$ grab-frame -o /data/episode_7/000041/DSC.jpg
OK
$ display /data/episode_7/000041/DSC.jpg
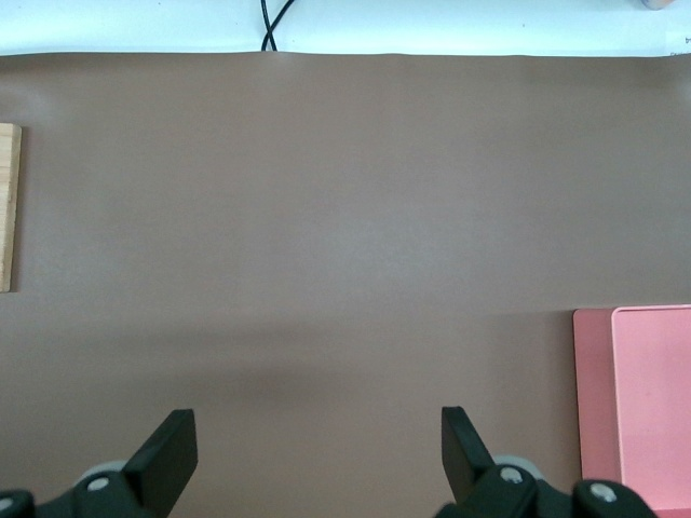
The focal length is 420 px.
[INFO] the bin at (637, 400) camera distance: 62.8 cm
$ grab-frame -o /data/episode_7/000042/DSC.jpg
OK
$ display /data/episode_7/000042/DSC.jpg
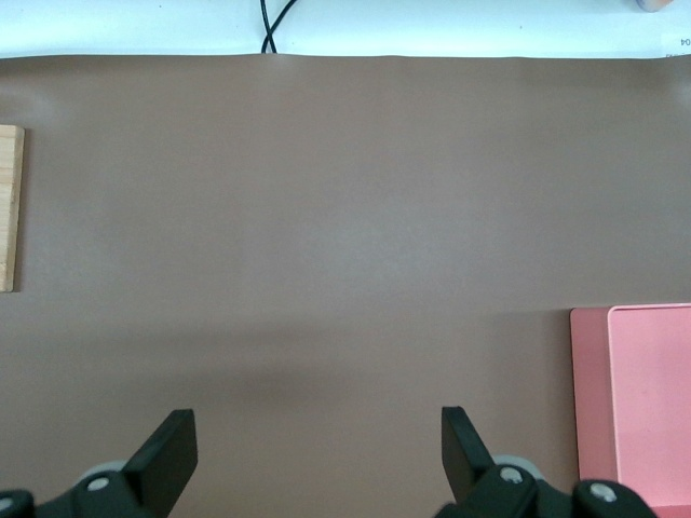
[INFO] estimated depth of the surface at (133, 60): 62.2 cm
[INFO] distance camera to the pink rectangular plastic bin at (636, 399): 63.5 cm
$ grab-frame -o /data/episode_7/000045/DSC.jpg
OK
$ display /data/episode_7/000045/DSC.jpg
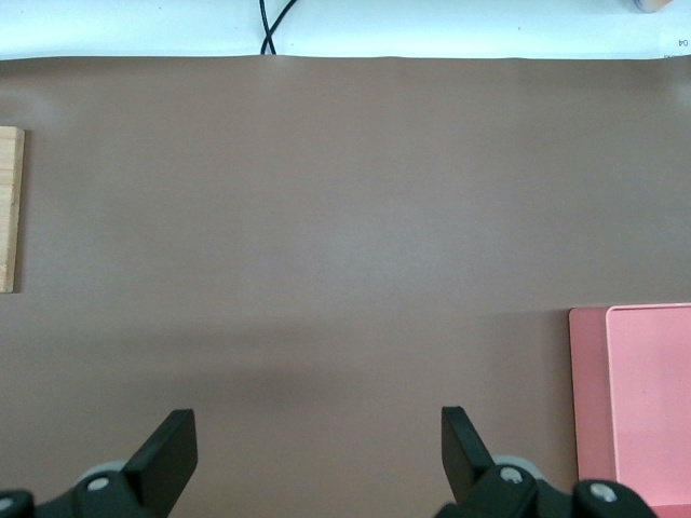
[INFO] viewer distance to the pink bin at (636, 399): 63.6 cm
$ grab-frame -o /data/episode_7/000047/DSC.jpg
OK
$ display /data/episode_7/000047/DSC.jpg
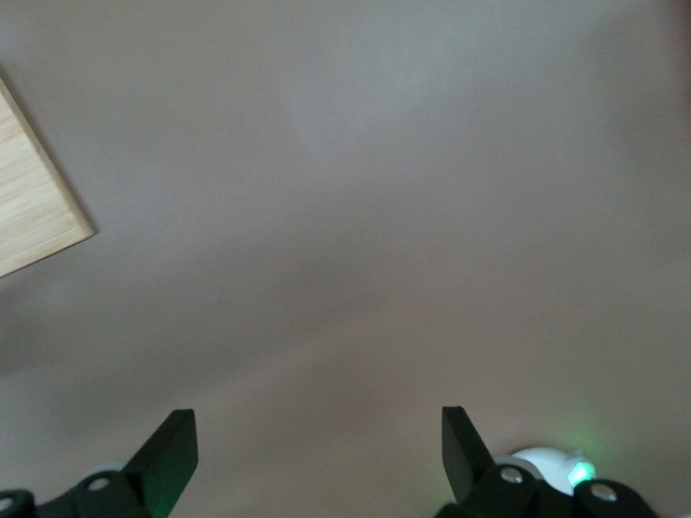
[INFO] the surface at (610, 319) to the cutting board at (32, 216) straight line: 83.4 cm
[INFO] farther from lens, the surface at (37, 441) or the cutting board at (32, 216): the surface at (37, 441)
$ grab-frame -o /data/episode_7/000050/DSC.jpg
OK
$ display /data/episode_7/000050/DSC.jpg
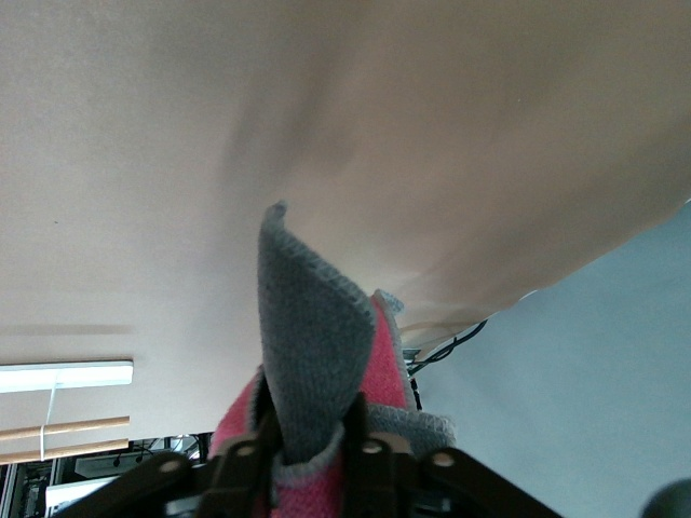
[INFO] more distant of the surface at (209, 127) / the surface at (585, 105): the surface at (585, 105)
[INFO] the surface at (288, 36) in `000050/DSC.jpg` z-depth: 27.6 cm
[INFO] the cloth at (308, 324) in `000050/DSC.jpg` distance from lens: 12.6 cm
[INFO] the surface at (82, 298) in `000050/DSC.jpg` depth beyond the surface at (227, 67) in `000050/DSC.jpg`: 22.1 cm
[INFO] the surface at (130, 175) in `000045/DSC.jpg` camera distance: 61.5 cm
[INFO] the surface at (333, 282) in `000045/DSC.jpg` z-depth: 62.3 cm
